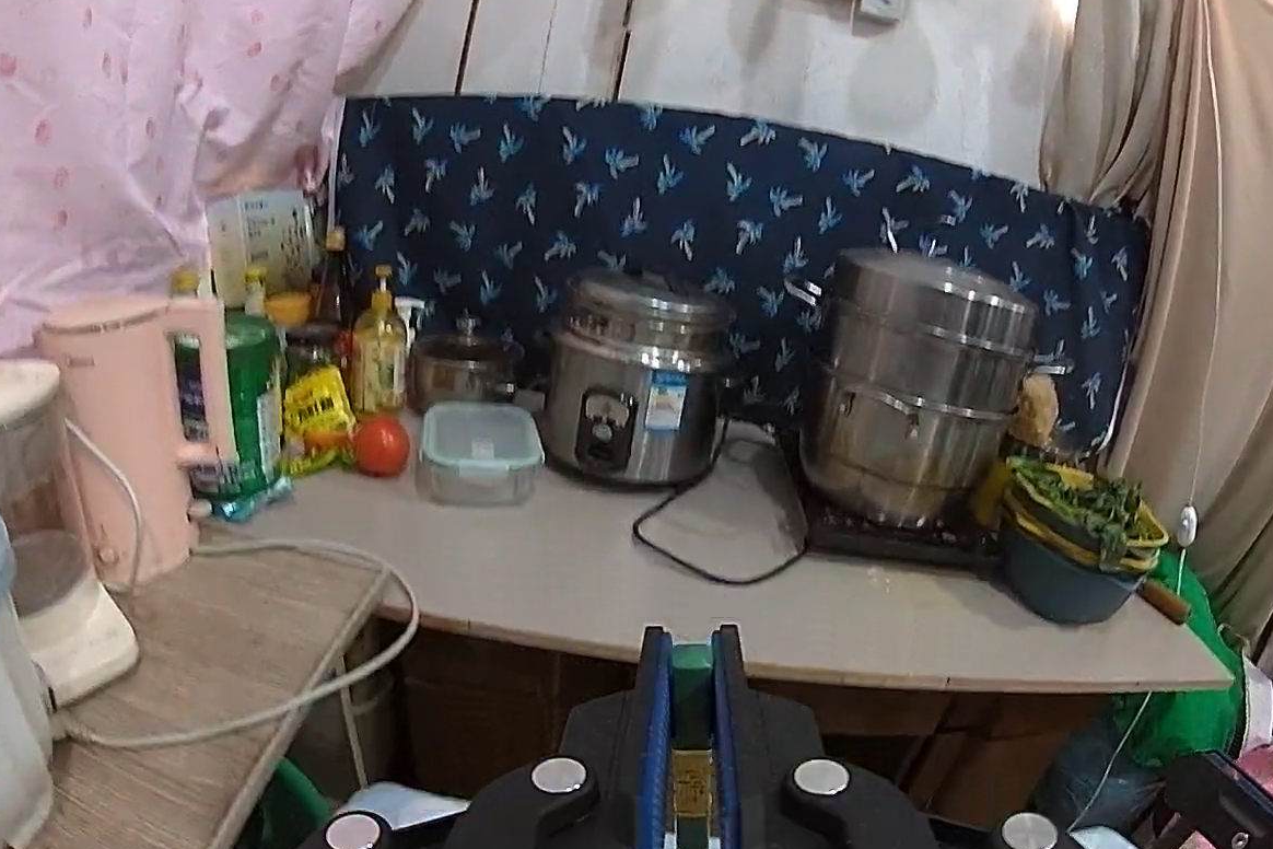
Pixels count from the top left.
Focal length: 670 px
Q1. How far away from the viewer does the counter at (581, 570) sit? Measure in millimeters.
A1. 701 millimeters

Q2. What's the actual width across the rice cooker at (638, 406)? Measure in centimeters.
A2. 22.4 centimeters

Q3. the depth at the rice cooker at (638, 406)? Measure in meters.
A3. 0.828 meters

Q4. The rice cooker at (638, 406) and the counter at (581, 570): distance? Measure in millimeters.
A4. 230 millimeters

